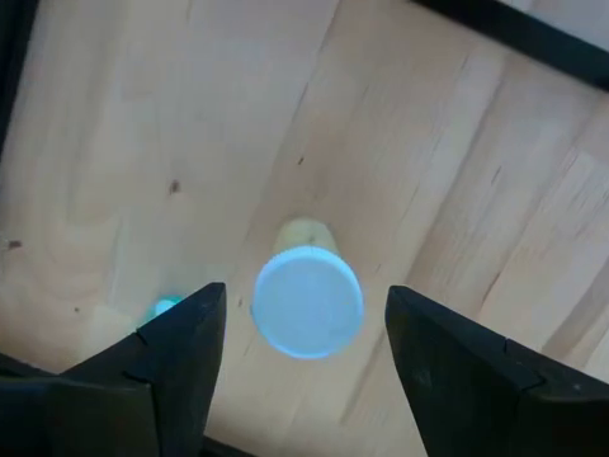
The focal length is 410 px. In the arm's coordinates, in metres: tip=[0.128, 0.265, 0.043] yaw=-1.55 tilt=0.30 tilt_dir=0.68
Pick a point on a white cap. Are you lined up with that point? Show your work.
White cap: at (308, 298)
Where the gripper would land: (308, 304)
Offset right in the image ≈ 0.002 m
Offset up in the image ≈ 0.007 m
Image right, in the arm's axes = (cos(yaw), sin(yaw)) = (cos(-1.55), sin(-1.55)) = (0.021, -1.000)
Image up, in the arm's axes = (-sin(yaw), cos(yaw)) = (1.000, 0.021)
Move = offset right × image right + offset up × image up = 0.002 × (0.021, -1.000) + 0.007 × (1.000, 0.021) = (0.007, -0.002) m
Goal = tip + move = (0.128, 0.265) + (0.007, -0.002) = (0.135, 0.263) m
Distance to move = √(0.007² + (-0.002)²) = 0.007 m
Lined up (within 0.02 m)? 0.007 < 0.02, so yes
